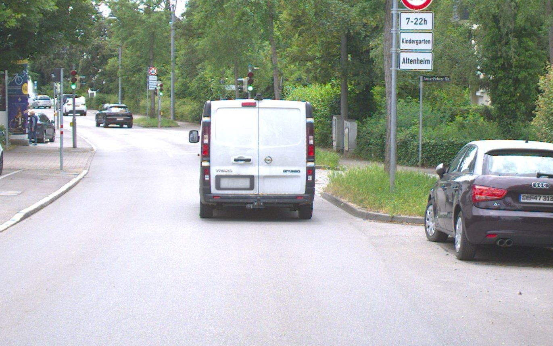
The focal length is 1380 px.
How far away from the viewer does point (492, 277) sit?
14375 millimetres

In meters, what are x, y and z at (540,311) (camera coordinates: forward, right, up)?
(11.61, 2.22, -1.15)

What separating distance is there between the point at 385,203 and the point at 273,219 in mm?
1958

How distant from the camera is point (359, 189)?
86.1 ft

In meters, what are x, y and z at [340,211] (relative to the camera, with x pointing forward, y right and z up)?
(24.56, 1.13, -0.68)

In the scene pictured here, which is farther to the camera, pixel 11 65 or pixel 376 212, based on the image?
pixel 11 65

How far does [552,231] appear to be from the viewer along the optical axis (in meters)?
15.5

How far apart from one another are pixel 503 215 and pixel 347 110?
41.3 m

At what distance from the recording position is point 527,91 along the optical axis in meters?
43.3

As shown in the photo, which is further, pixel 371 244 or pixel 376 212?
pixel 376 212

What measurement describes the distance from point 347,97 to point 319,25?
377cm

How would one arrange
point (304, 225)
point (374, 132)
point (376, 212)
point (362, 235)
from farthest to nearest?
1. point (374, 132)
2. point (376, 212)
3. point (304, 225)
4. point (362, 235)

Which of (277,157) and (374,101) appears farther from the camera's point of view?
(374,101)

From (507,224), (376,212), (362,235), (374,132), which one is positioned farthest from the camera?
(374,132)

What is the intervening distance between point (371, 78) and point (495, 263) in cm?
3647

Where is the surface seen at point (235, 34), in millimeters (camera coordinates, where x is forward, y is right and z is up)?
(63610, -1871, 6338)

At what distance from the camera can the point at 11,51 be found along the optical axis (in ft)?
178

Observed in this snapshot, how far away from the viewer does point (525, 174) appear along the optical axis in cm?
1585

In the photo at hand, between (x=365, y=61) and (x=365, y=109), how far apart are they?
2.91 meters

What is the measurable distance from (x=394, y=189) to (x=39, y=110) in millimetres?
36691

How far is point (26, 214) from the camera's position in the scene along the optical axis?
23279mm

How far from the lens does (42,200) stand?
1050 inches

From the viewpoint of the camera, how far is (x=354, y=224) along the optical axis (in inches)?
850
